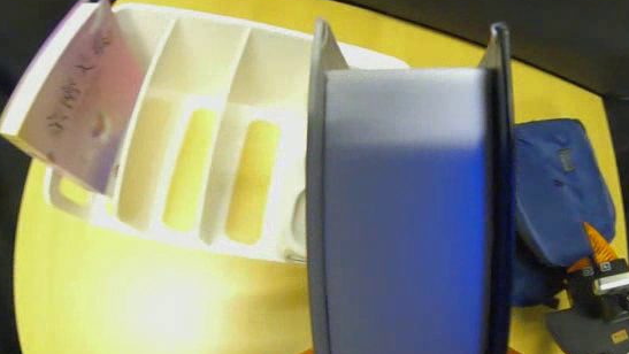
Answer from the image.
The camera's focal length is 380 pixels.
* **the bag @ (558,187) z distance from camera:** 476 mm.
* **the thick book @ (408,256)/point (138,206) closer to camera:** The thick book @ (408,256).
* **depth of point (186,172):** 456 mm.
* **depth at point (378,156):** 65 mm.
